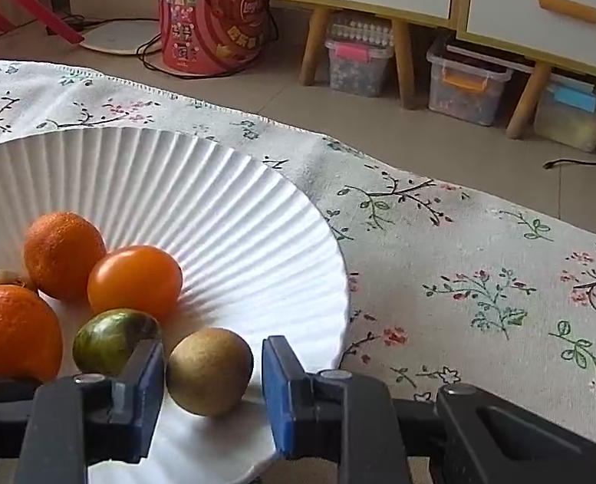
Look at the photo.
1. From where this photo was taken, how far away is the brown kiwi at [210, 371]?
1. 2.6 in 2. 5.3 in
2.
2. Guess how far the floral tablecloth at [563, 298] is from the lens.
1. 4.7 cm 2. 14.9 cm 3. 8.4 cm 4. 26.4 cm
4.
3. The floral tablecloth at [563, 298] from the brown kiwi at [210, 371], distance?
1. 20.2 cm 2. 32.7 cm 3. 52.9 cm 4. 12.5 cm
1.
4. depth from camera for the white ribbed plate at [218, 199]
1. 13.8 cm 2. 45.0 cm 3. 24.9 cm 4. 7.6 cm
3.
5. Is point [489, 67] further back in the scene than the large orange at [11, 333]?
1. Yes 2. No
1.
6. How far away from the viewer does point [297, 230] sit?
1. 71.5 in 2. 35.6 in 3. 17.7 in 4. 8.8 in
4.
